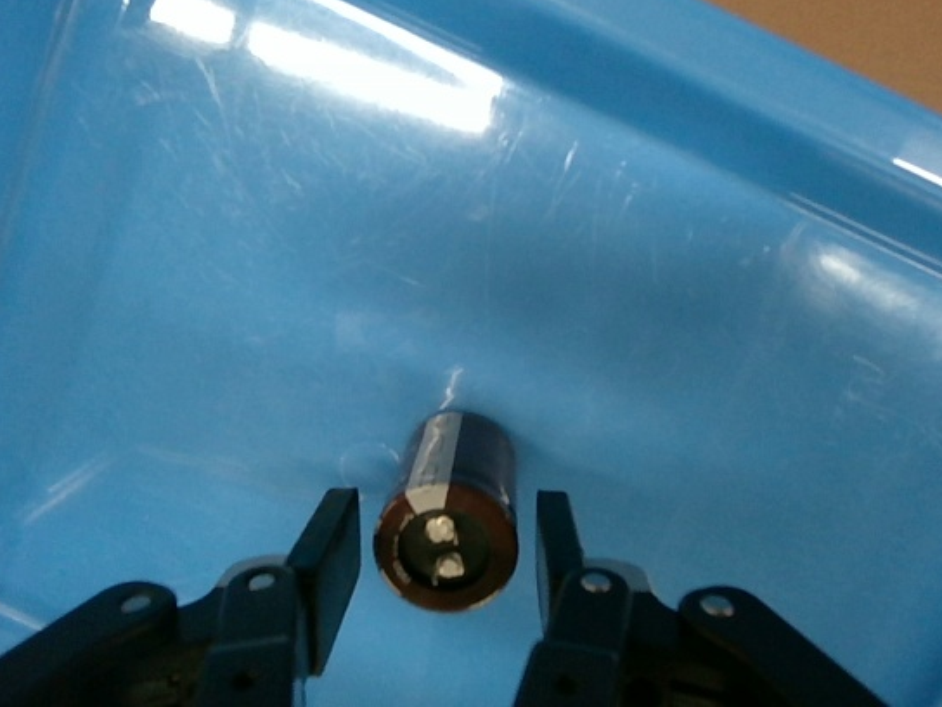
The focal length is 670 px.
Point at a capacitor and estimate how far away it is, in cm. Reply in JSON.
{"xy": [444, 538], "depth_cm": 13.8}
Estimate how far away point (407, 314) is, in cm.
17.3
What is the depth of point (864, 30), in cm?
15.7
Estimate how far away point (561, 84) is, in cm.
15.8
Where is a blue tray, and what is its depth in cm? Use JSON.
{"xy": [314, 162], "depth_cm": 16.6}
